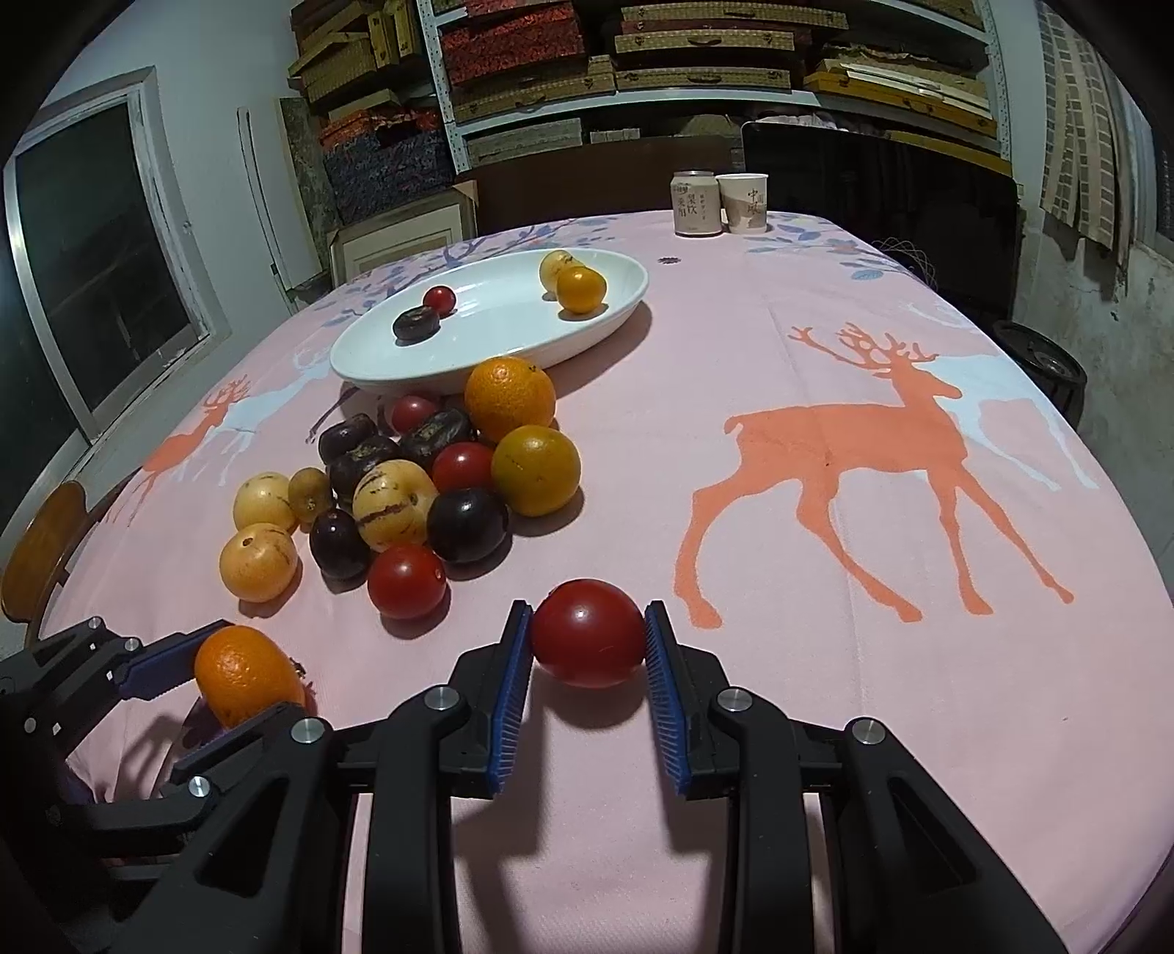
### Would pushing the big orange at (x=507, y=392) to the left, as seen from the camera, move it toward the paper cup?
No.

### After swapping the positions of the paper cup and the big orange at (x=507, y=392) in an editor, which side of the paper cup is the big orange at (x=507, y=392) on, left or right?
Right.

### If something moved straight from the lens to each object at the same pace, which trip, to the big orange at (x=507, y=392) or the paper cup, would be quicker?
The big orange.

